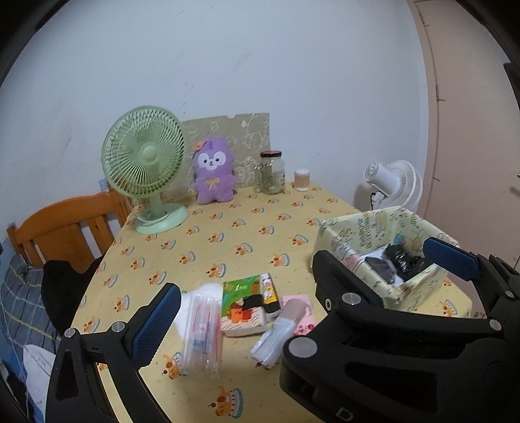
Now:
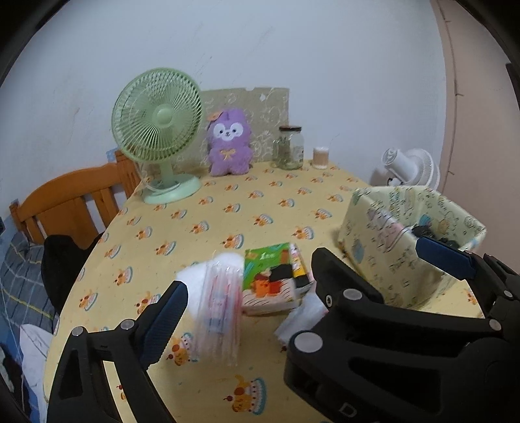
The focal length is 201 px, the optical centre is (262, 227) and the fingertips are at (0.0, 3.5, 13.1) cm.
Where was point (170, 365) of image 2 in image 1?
[165, 378]
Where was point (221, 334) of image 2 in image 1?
[204, 353]
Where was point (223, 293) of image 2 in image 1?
[205, 319]
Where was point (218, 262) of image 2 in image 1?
[200, 293]
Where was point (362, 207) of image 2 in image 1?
[327, 239]
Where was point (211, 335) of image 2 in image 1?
[196, 354]
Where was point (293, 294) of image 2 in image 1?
[262, 320]
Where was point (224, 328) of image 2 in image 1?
[206, 348]
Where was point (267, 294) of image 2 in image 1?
[241, 320]
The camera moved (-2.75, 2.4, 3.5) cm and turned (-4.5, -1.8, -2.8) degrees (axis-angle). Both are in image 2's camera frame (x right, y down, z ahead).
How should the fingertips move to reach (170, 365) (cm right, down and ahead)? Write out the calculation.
In image 1: (165, 378)
Lens distortion: too large to triangulate
Estimated depth ~ 15.0 cm
Right of the camera ~ -9.1 cm
Down from the camera ~ 13.7 cm
Offset = (right, down, depth) - fingertips = (-9.1, 13.7, 15.0) - (0.0, 3.5, 13.1) = (-9.1, 10.2, 1.9) cm
Is that point where the fingertips would close? no
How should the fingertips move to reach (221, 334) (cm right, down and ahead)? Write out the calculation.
In image 1: (204, 353)
Lens distortion: too large to triangulate
Estimated depth ~ 16.8 cm
Right of the camera ~ -3.8 cm
Down from the camera ~ 10.1 cm
Offset = (right, down, depth) - fingertips = (-3.8, 10.1, 16.8) - (0.0, 3.5, 13.1) = (-3.8, 6.6, 3.7) cm
Is that point where the fingertips would close? no
